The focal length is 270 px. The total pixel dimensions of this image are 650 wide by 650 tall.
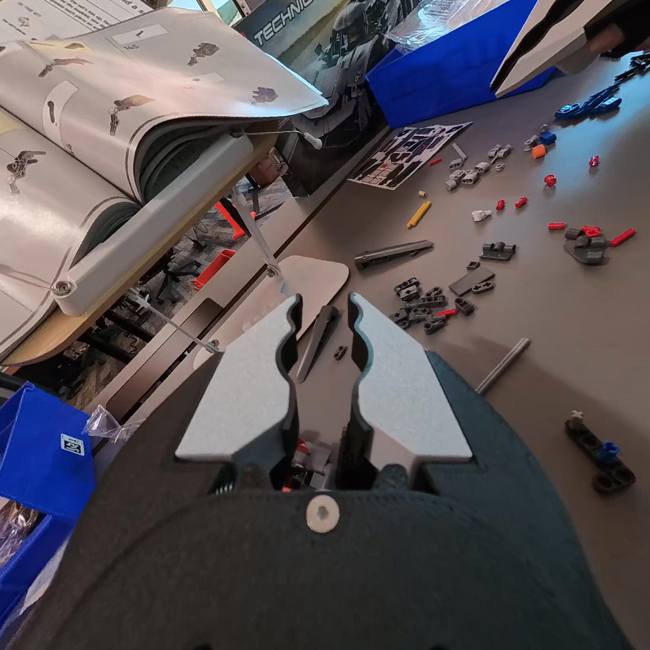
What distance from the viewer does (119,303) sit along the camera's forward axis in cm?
358.8

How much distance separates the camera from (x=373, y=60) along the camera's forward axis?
20.43 inches

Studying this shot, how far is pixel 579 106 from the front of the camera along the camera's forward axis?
28.8cm

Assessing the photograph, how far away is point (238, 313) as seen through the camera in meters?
0.417

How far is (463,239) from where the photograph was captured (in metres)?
0.271

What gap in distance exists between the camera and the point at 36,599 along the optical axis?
237 mm

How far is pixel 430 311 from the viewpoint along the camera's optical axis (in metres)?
0.240

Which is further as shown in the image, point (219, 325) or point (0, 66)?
point (219, 325)

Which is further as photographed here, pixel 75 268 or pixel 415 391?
pixel 75 268

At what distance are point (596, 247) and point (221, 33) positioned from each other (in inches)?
16.91

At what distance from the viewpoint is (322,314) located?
294mm

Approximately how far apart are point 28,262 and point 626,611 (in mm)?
383

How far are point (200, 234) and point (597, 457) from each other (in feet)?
15.743

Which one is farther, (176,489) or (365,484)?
(365,484)

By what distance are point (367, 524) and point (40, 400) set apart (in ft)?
1.902

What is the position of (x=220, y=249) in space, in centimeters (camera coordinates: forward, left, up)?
(341.4, 130.3, 94.7)

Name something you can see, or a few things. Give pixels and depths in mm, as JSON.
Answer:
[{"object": "open instruction book", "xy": [105, 105], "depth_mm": 198}, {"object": "grey table", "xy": [527, 387], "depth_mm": 169}, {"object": "small dark connector", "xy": [340, 352], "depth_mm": 258}, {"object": "grey rod", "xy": [503, 366], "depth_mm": 178}]

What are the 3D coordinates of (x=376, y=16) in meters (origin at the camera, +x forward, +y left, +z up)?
(0.489, -0.092, 0.553)
